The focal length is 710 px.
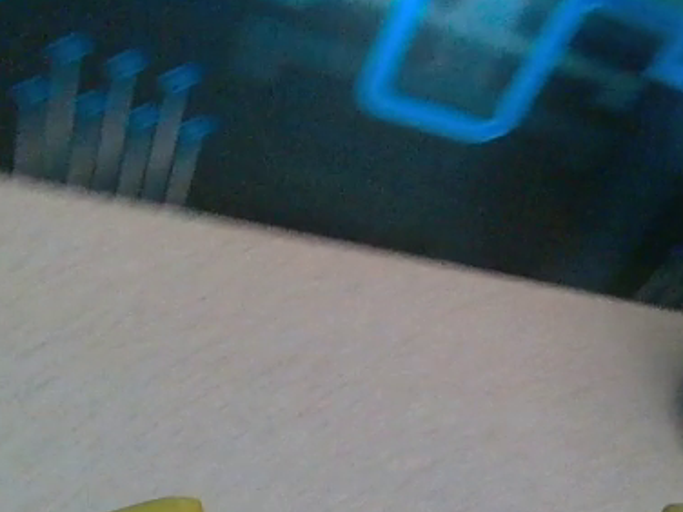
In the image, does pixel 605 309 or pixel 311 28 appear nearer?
pixel 311 28

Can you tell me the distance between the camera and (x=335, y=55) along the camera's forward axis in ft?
1.724

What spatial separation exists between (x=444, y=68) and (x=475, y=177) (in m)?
0.113

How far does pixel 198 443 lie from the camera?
0.468 meters

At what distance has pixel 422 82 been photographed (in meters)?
0.547

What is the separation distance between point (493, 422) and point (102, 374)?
29.8 centimetres

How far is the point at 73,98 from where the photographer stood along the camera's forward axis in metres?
0.532

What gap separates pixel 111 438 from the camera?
1.483 feet

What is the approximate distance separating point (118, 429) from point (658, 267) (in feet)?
1.817

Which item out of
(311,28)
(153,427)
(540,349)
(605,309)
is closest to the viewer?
(153,427)

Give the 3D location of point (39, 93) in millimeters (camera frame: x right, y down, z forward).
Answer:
(-212, -115, 528)

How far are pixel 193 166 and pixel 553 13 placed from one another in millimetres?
302

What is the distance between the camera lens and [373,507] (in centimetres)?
47.6

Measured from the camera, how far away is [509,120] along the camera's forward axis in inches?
22.71

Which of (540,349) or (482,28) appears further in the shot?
(540,349)

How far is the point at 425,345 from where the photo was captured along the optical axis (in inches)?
23.64

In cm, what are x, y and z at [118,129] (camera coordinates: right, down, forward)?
(-16.5, -9.4, 55.3)

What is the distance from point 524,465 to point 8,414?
36.5 cm

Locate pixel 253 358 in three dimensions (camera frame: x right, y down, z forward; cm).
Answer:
(-6.4, 7.6, 53.0)

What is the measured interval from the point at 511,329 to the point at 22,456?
415 millimetres

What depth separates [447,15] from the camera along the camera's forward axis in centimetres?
51.0

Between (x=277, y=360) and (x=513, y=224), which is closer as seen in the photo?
(x=277, y=360)

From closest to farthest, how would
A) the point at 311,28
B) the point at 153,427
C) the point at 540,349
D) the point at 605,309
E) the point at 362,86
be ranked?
the point at 153,427 → the point at 311,28 → the point at 362,86 → the point at 540,349 → the point at 605,309
